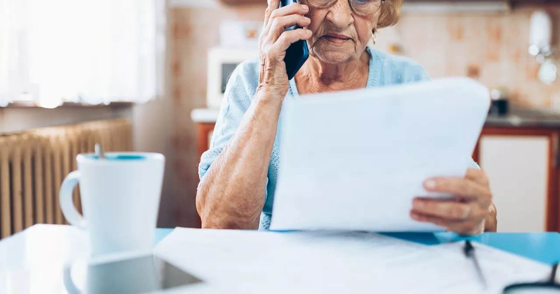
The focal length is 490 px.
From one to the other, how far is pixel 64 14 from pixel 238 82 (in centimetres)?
93

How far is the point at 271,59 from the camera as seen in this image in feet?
3.11

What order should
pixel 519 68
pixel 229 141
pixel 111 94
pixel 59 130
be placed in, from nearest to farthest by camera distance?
pixel 229 141, pixel 59 130, pixel 111 94, pixel 519 68

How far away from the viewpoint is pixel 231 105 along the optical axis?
3.63 ft

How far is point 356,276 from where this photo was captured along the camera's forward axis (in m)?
0.54

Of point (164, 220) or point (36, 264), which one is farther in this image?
point (164, 220)

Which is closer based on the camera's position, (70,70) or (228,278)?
(228,278)

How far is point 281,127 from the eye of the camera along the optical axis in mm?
1075

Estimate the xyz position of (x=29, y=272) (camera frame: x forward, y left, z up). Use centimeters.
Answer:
(57, 29, -15)

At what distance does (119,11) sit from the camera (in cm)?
223

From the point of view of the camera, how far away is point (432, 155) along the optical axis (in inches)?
23.6

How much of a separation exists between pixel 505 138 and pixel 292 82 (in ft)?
5.86

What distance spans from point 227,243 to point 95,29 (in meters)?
1.61

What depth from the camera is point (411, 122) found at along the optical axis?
558 millimetres

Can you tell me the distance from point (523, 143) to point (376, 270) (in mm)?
2283

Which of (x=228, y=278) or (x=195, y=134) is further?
(x=195, y=134)

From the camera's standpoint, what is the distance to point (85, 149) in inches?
76.1

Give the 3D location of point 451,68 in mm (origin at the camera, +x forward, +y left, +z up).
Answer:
(3133, -1098, 506)

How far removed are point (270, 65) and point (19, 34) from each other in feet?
3.03

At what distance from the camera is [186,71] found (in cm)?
324

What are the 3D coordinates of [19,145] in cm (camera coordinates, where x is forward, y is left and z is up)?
(148, 79, 1)

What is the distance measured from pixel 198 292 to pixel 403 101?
30 cm

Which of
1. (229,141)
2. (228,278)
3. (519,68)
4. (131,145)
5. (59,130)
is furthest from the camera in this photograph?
(519,68)
